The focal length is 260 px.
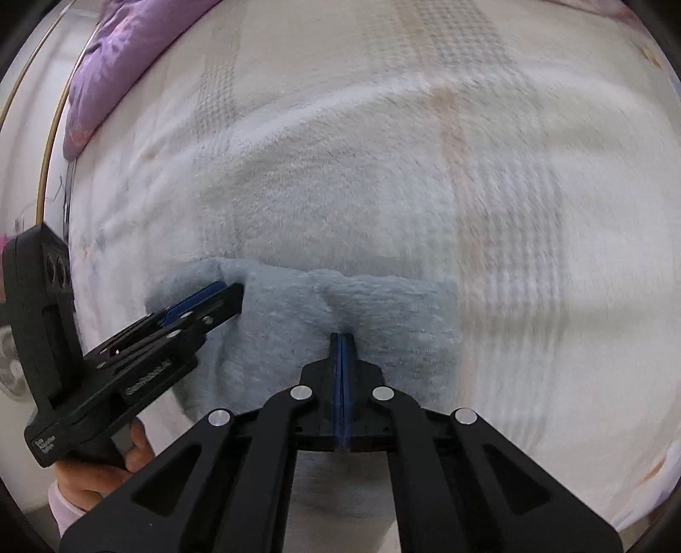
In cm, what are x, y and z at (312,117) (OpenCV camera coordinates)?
(-2.0, -10.8, 15.4)

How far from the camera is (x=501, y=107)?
10.7 cm

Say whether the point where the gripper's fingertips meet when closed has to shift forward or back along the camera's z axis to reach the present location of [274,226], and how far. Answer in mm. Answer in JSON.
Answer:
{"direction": "forward", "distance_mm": 48}

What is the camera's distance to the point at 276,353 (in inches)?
5.74

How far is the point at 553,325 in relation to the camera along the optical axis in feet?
0.38

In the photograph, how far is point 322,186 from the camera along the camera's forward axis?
0.15m

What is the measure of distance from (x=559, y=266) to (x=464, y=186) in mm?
73

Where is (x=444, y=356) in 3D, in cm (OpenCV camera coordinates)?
(5.5, 4.4, 12.5)

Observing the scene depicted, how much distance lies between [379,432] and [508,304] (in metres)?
0.10

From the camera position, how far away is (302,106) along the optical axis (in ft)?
0.52

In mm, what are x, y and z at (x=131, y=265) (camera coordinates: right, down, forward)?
(-287, -12, 268)

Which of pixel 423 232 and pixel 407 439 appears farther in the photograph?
pixel 423 232

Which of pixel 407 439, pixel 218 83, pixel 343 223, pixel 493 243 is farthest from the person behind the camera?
pixel 218 83

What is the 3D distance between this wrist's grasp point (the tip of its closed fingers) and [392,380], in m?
0.03

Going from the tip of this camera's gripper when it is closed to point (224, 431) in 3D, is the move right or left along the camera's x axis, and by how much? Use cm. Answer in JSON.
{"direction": "left", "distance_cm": 3.6}

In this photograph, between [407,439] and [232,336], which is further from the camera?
[232,336]

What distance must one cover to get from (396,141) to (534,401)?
0.19 metres

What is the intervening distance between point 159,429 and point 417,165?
1.669ft

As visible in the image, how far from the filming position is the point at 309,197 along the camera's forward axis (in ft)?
0.52

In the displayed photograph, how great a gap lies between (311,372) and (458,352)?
8.0 cm

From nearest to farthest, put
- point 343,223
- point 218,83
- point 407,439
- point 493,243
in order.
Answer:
point 407,439 < point 493,243 < point 343,223 < point 218,83

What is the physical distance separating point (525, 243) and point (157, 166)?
0.36 meters

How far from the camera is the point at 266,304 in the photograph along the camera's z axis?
0.15 meters

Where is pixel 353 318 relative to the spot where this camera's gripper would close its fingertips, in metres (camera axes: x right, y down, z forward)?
(0.006, -0.014, 0.002)

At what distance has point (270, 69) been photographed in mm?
167

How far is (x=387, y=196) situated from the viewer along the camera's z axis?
143 millimetres

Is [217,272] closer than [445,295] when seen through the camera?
No
